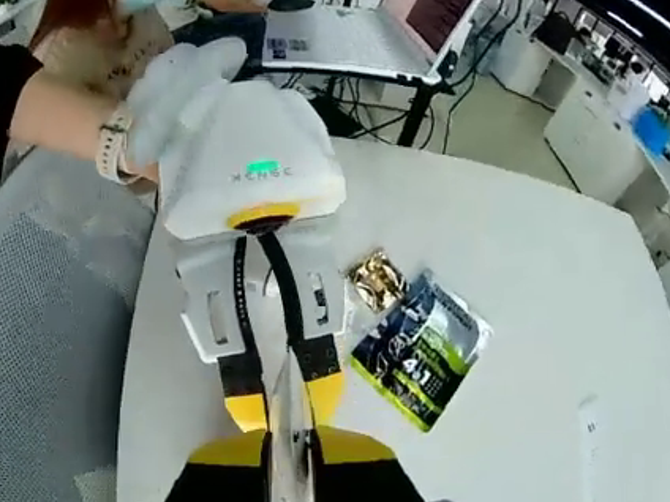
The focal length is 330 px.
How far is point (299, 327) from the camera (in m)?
0.17
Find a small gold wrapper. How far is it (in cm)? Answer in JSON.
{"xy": [373, 278], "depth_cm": 36.8}
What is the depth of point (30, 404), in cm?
20.2
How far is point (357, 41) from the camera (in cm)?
43.1
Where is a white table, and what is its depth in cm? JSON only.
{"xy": [534, 281], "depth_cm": 39.8}
